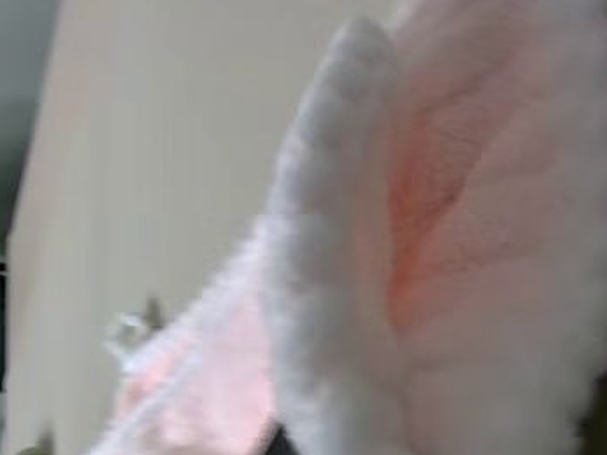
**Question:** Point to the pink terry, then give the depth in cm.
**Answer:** (491, 264), 8.1 centimetres

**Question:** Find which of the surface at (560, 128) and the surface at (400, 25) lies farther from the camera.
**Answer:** the surface at (400, 25)

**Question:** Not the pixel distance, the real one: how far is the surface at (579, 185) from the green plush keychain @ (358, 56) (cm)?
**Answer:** not found

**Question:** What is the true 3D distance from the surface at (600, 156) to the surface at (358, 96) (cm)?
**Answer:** 2.9 centimetres

